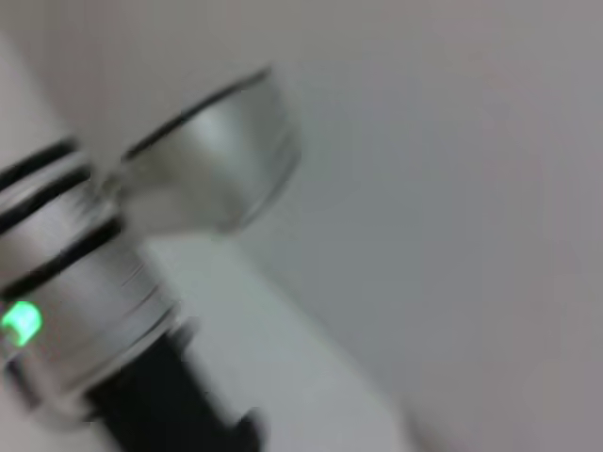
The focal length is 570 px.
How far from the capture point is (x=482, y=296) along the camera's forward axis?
0.431 m

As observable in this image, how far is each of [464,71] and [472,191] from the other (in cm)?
8.7

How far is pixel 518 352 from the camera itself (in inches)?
16.32

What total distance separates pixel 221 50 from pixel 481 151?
350mm

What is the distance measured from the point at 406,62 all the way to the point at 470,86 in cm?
6.1

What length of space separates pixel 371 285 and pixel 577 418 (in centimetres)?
19.9

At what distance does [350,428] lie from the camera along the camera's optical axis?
485mm

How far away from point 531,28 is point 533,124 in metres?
0.060

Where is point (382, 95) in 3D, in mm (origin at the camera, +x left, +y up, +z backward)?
(-62, 109, -473)

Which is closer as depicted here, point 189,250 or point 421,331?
point 421,331

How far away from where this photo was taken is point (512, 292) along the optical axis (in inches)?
16.19

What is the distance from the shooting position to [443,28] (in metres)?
0.413

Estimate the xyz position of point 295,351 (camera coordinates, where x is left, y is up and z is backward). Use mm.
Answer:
(12, -123, -564)

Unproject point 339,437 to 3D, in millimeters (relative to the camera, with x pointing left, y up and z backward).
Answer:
(-26, -173, -473)

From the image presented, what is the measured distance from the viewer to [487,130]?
0.404m

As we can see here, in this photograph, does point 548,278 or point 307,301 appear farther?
point 307,301

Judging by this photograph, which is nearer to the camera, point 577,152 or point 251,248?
point 577,152

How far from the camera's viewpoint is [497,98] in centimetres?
39.4

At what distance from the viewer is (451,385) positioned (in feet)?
1.534

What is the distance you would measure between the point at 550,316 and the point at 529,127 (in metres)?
0.129

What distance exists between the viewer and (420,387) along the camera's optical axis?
49.5 cm
